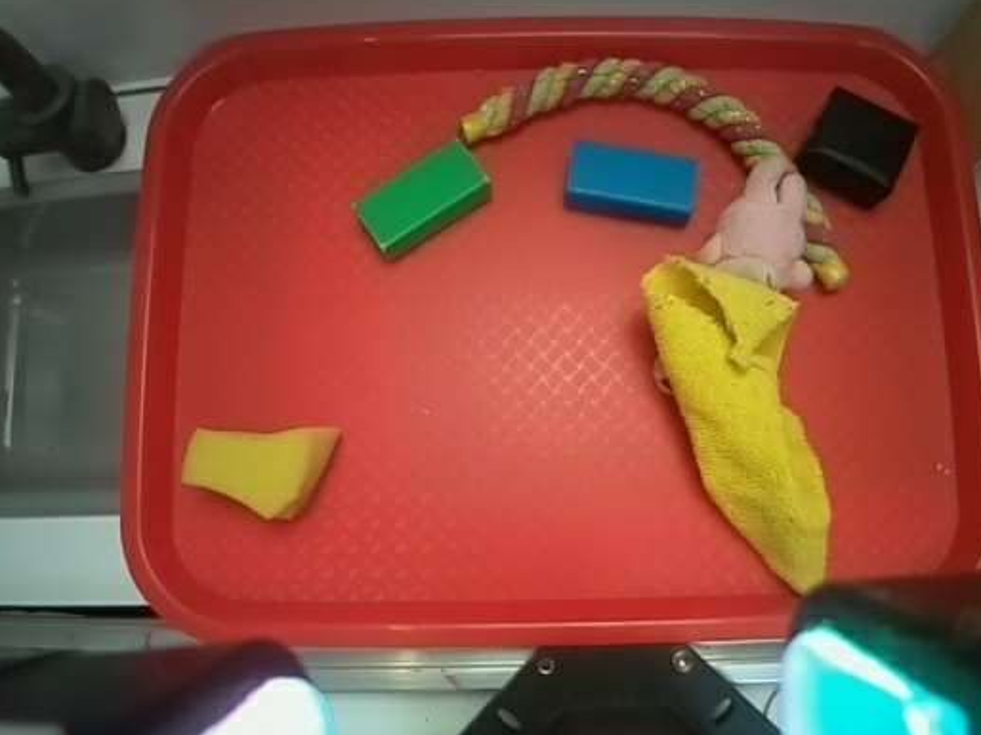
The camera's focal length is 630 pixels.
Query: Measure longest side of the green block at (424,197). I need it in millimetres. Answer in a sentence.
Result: The actual length of the green block at (424,197) is close to 61mm.
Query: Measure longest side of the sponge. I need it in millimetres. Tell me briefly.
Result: The length of the sponge is about 64mm.
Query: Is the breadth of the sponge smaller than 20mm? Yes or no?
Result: No.
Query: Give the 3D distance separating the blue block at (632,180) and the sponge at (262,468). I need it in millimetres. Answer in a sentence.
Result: The Euclidean distance from the blue block at (632,180) to the sponge measures 214mm.
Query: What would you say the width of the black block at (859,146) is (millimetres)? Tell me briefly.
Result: The black block at (859,146) is approximately 47mm in width.
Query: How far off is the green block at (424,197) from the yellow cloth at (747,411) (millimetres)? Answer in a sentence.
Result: In the real scene, the yellow cloth and the green block at (424,197) are separated by 178mm, point to point.
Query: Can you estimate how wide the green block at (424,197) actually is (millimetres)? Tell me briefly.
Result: The true width of the green block at (424,197) is 32mm.
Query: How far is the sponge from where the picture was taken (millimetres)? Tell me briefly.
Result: Measured from the camera, the sponge is 272mm away.
